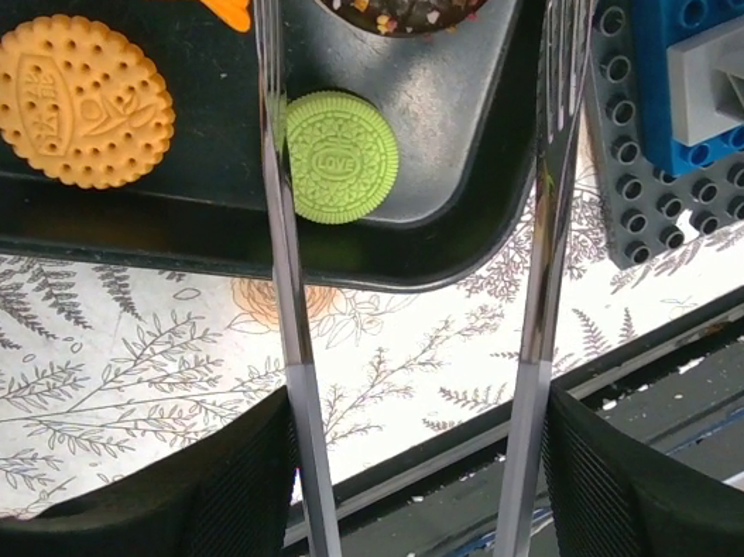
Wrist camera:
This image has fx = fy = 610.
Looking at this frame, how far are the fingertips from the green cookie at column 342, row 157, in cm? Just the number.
9.2
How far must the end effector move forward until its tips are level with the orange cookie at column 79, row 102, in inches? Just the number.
2.9
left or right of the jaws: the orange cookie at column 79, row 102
left
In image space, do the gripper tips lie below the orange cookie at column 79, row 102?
yes
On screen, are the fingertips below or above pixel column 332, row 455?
above
